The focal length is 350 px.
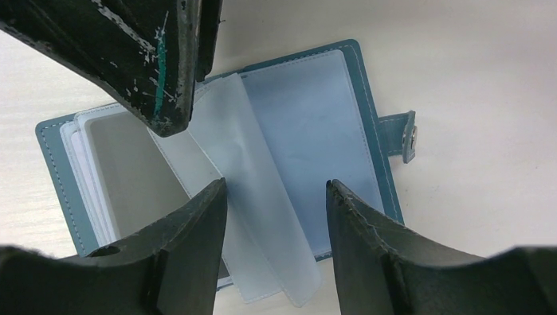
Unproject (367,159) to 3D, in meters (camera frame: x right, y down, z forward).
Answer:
(0.046, 0.001, 0.178)

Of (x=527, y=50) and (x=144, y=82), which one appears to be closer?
(x=144, y=82)

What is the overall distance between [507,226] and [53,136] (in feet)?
0.795

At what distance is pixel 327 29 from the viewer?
0.170 m

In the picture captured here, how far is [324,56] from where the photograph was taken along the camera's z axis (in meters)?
0.170

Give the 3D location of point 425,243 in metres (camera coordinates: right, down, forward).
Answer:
(0.034, 0.020, 0.081)

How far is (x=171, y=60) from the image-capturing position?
0.099m

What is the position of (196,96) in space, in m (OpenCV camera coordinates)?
(-0.038, -0.028, 0.158)

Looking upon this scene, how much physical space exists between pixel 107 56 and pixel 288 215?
0.343 feet

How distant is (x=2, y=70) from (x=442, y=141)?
0.719 ft

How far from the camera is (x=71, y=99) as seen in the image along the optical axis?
16.1cm

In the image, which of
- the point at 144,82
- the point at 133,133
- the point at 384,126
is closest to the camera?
the point at 144,82

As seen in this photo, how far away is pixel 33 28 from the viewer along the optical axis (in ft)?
0.288

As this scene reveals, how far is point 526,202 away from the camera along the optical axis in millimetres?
193

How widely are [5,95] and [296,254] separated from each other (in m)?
0.156

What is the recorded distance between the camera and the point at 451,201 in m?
0.188

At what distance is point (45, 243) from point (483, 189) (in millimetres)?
228

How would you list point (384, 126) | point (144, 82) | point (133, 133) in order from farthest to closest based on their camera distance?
point (384, 126)
point (133, 133)
point (144, 82)

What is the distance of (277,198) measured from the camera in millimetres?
163

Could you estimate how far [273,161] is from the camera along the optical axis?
16.8 centimetres

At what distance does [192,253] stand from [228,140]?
72 mm

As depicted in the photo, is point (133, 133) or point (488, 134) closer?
point (133, 133)
